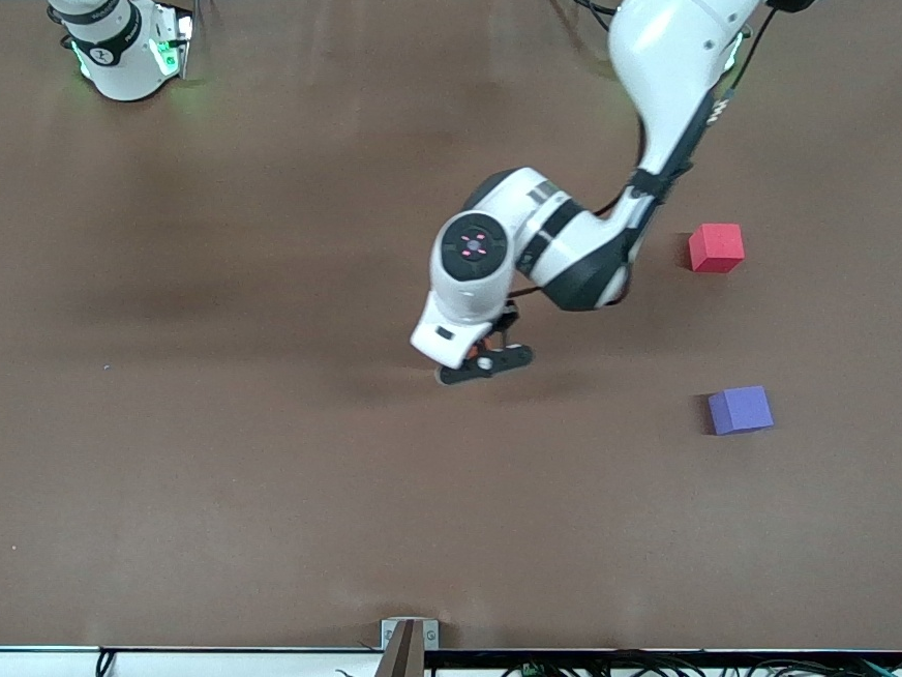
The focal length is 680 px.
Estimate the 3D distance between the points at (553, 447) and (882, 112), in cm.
89.6
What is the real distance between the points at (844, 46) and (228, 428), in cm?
135.0
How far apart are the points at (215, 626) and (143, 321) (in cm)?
49.2
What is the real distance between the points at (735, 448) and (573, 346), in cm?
28.6
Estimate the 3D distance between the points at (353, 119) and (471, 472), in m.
0.67
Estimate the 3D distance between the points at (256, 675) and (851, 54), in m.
1.50
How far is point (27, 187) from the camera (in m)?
1.23
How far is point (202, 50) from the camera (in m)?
1.34
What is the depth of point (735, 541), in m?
1.00
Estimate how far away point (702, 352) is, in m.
1.10
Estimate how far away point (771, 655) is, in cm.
94.7
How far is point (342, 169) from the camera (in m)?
1.24
